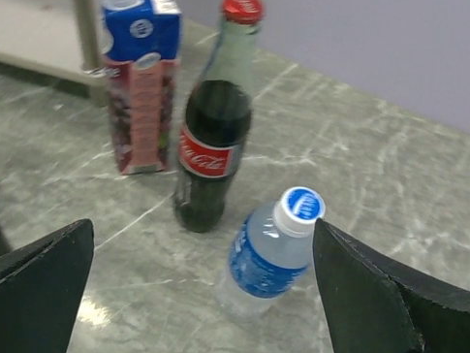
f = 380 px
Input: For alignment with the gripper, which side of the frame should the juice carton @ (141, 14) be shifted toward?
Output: right
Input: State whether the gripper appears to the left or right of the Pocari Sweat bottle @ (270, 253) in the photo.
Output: left
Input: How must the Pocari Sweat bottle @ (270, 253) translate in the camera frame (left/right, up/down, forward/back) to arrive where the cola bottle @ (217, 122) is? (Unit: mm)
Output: left 39 millimetres, up 100 millimetres and forward 28 millimetres
